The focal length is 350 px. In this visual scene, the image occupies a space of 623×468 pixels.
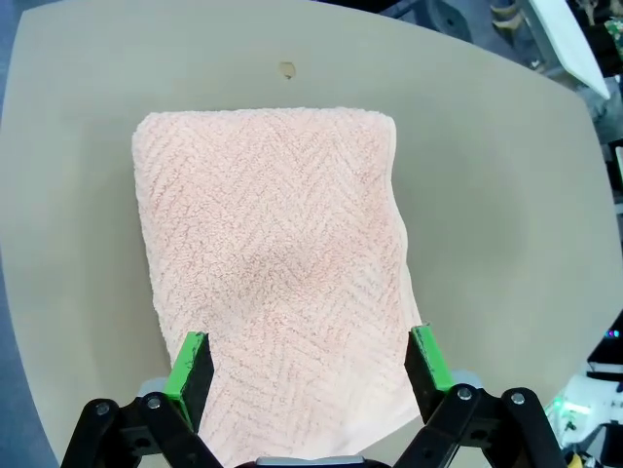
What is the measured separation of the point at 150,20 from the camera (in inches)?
9.86

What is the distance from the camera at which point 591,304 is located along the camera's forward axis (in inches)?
21.85

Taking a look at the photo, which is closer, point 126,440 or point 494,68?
point 126,440

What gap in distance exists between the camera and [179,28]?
0.860 feet

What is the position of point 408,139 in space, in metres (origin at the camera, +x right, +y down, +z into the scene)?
(0.105, -0.107, 0.358)

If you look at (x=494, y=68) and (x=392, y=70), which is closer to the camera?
(x=392, y=70)

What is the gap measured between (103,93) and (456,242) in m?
0.374

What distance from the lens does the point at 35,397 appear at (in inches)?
7.12

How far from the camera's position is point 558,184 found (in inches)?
20.68

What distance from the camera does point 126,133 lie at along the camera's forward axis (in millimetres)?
236

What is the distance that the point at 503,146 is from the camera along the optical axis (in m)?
0.448

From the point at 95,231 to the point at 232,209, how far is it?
10.7 cm

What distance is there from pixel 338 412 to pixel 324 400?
0.016 meters

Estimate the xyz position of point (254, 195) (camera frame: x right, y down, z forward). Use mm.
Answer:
(-34, -27, 215)

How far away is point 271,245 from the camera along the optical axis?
217 millimetres

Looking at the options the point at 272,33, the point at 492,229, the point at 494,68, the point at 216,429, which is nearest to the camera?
the point at 216,429

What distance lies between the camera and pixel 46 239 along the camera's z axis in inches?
7.93

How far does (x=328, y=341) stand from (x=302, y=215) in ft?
0.283

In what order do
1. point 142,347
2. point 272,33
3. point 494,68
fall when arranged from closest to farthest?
1. point 142,347
2. point 272,33
3. point 494,68

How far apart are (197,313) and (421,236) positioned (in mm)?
239

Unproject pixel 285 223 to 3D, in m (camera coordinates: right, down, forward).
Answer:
(-0.015, -0.010, 0.223)

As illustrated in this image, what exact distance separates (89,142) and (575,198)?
0.773 meters
